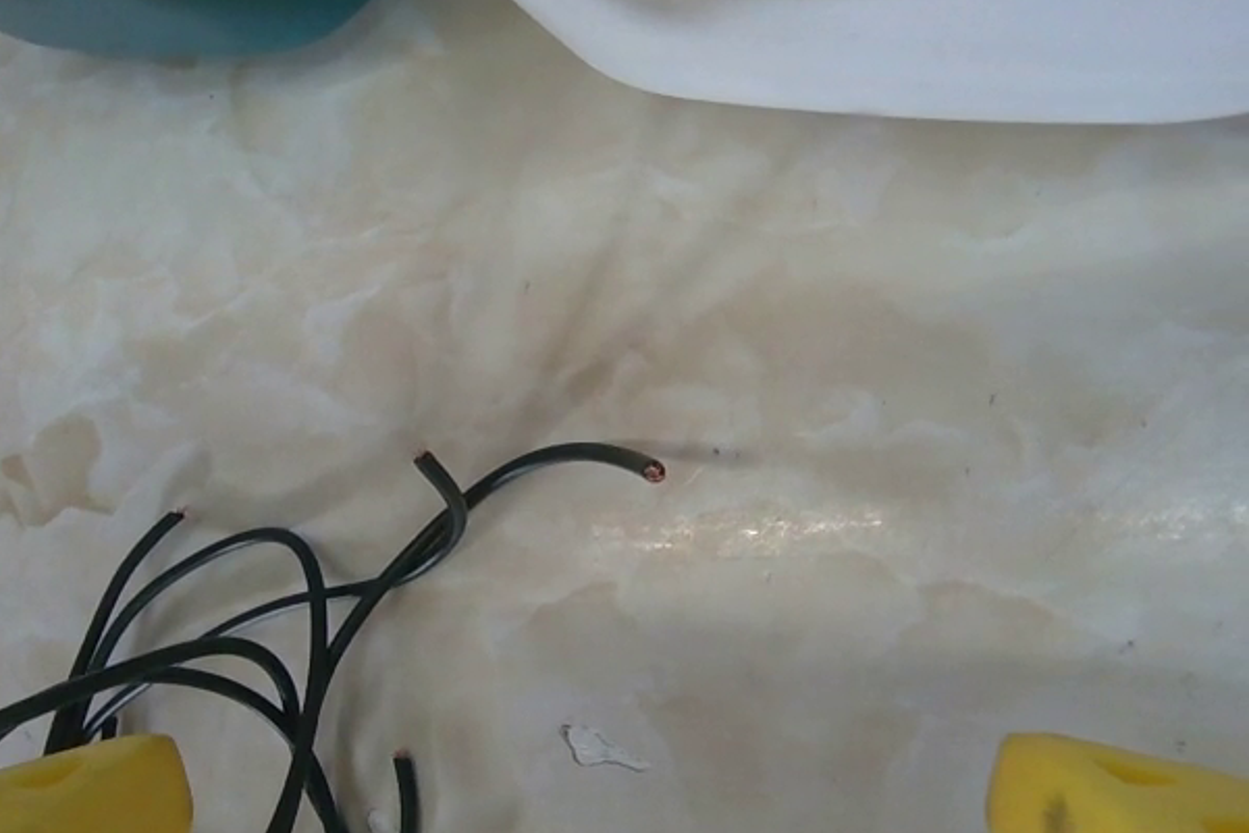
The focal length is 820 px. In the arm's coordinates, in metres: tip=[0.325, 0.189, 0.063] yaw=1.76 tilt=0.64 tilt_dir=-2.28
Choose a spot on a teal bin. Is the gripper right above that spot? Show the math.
Teal bin: pixel (96, 7)
Going straight down, the gripper lands at: (716, 683)
Gap right in the picture ≈ -0.105 m
Gap up in the picture ≈ 0.124 m
Picture right, in the arm's axes = (cos(yaw), sin(yaw)) = (cos(1.76), sin(1.76)) = (-0.188, 0.982)
Picture up, in the arm's axes = (-sin(yaw), cos(yaw)) = (-0.982, -0.188)
Move = gap right × picture right + gap up × picture up = -0.105 × (-0.188, 0.982) + 0.124 × (-0.982, -0.188) = (-0.102, -0.126) m
Goal = tip + move = (0.325, 0.189) + (-0.102, -0.126) = (0.223, 0.063) m
Distance to move = √((-0.102)² + (-0.126)²) = 0.162 m
Lined up (within 0.02 m)? 0.162 ≥ 0.02, so no
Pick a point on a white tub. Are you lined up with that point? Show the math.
White tub: pixel (1052, 42)
Going straight down, the gripper lands at: (716, 683)
Gap right in the picture ≈ 0.049 m
Gap up in the picture ≈ 0.080 m
Picture right, in the arm's axes = (cos(yaw), sin(yaw)) = (cos(1.76), sin(1.76)) = (-0.188, 0.982)
Picture up, in the arm's axes = (-sin(yaw), cos(yaw)) = (-0.982, -0.188)
Move = gap right × picture right + gap up × picture up = 0.049 × (-0.188, 0.982) + 0.080 × (-0.982, -0.188) = (-0.088, 0.033) m
Goal = tip + move = (0.325, 0.189) + (-0.088, 0.033) = (0.237, 0.222) m
Distance to move = √((-0.088)² + 0.033²) = 0.094 m
Lined up (within 0.02 m)? 0.094 ≥ 0.02, so no
